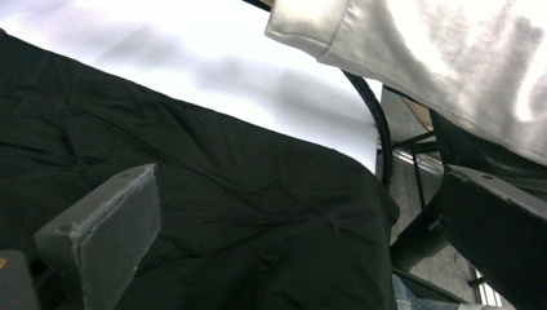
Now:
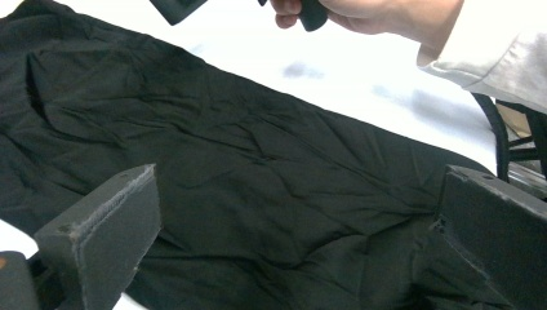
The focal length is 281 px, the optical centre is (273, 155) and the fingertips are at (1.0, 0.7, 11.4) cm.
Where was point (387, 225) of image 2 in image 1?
[233, 241]
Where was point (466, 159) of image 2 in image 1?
[345, 157]
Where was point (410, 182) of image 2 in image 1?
[272, 185]
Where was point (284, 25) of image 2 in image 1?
out of view
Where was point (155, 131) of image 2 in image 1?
out of view
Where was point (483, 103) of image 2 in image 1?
[359, 88]
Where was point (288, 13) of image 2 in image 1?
out of view
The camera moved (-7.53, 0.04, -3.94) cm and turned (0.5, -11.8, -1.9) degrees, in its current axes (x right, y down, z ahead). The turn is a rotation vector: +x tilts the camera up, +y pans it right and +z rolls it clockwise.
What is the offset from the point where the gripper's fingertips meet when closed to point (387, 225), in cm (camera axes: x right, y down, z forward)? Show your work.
Match in image 1: (233, 241)
Lens distortion: small
With the camera's turn undone = (233, 241) rotated by (-0.5, 11.8, 1.9) degrees = (288, 243)
Parallax in x = 288 - 387 = -99 px
Pixels from centre = 288 - 273 = 15 px
Depth = (focal length * move right - pixels from centre * move ahead) / parallax = (281 * (-7.53) - 15 * (-3.94)) / (-99) = (-2115.93 - (-59.1)) / (-99) = -2056.83 / (-99) = 20.8 cm
Right of the camera = (x - centre x) * depth / focal length = (387 - 273) * 20.8 / 281 = 8.4 cm
Down from the camera = (y - centre y) * depth / focal length = (225 - 155) * 20.8 / 281 = 5.2 cm
Offset = (right, down, depth) - fingertips = (8.4, 5.2, 20.8) - (1.0, 0.7, 11.4) = (7.4, 4.5, 9.4) cm
Between the fingers? no
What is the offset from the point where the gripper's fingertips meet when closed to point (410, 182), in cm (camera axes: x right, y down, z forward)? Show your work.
Match in image 1: (272, 185)
Lens distortion: small
With the camera's turn undone = (272, 185) rotated by (-0.5, 11.8, 1.9) degrees = (330, 189)
Parallax in x = 330 - 410 = -80 px
Pixels from centre = 330 - 273 = 57 px
Depth = (focal length * move right - pixels from centre * move ahead) / parallax = (281 * (-7.53) - 57 * (-3.94)) / (-80) = (-2115.93 - (-224.58)) / (-80) = -1891.35 / (-80) = 23.6 cm
Right of the camera = (x - centre x) * depth / focal length = (410 - 273) * 23.6 / 281 = 11.5 cm
Down from the camera = (y - centre y) * depth / focal length = (182 - 155) * 23.6 / 281 = 2.3 cm
Offset = (right, down, depth) - fingertips = (11.5, 2.3, 23.6) - (1.0, 0.7, 11.4) = (10.5, 1.6, 12.2) cm
Between the fingers? no
